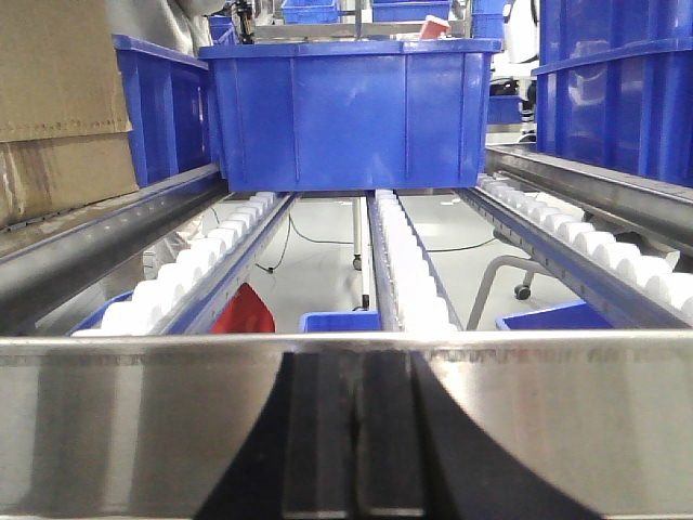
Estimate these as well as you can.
In the actual world, point <391, 423> is how far from point <389, 122>, in cm? Digits only. Answer: 62.4
Find the distance between point <473, 168> and the camera. (in cm) Digits only. Answer: 71.2
how much farther is point <615, 33> compared to point <118, 494>
(in cm) Digits only. Answer: 55.9
What's the range from the camera to point <76, 397>, in cm? Digits only. Answer: 17.5
Calculate the distance from point <615, 33> to point <118, 494>. (in cm) Digits only. Answer: 79.6
